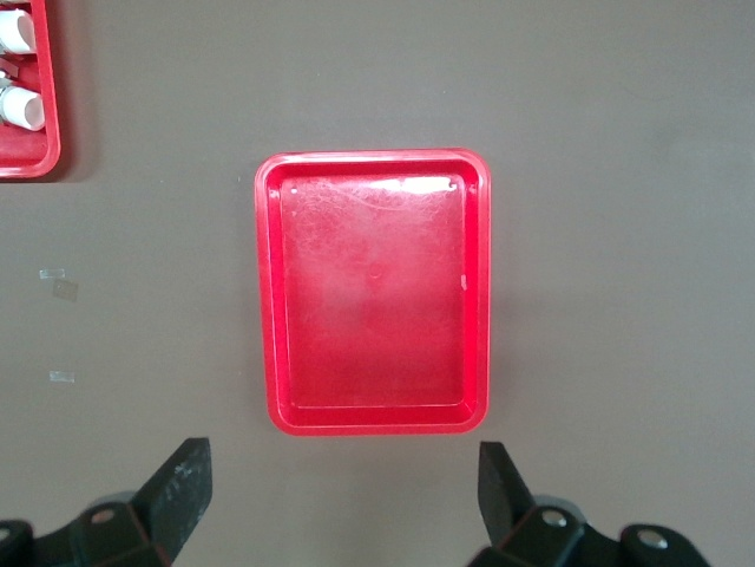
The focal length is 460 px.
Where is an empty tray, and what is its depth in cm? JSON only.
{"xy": [372, 319], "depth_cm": 56.3}
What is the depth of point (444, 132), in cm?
53.0
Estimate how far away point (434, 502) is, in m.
0.597
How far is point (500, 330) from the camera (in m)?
0.562
